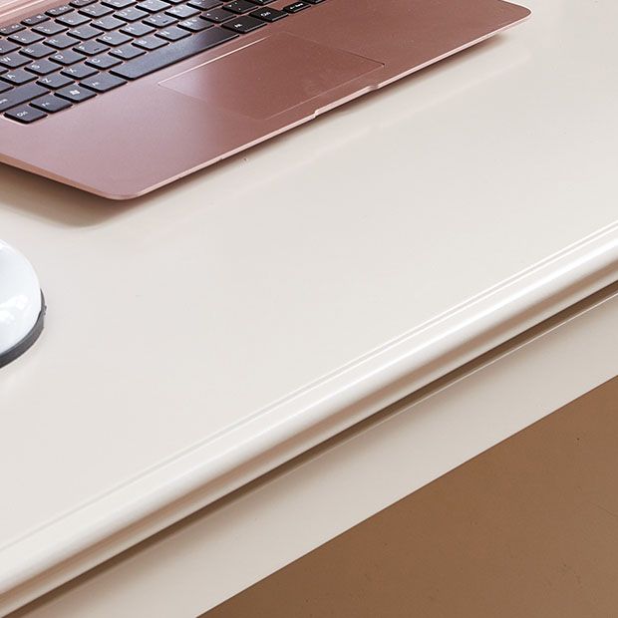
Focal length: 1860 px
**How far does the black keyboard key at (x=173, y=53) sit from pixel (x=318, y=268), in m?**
0.241 m.

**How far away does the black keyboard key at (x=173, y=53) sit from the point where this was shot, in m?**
1.161 m.

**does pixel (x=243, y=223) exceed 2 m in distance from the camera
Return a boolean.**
False

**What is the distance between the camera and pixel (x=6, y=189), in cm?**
107.1 cm.

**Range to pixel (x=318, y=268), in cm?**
98.5 cm.

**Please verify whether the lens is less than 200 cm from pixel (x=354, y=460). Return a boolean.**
True

